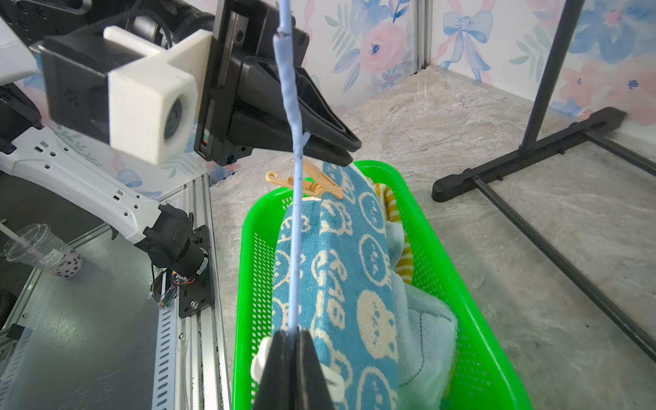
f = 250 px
Could you estimate how far the surface at x=566, y=63 is from the camera in cm? Round it. Spell it out.

fifty-one centimetres

Estimate the camera's range to the surface at x=532, y=115. Measure in cm. Round it. Spell it out.

forty-two centimetres

I want to know how far the surface at x=411, y=183 is from the camera. Measure in cm. Round it. Spell it out.

fifty-one centimetres

Estimate depth: the surface at x=30, y=40. Measure in cm. Round it. Spell it out.

sixteen centimetres

Could you work out the distance between the surface at x=128, y=209 and the surface at x=300, y=369 in cm? Round it. Spell it out.

forty-three centimetres

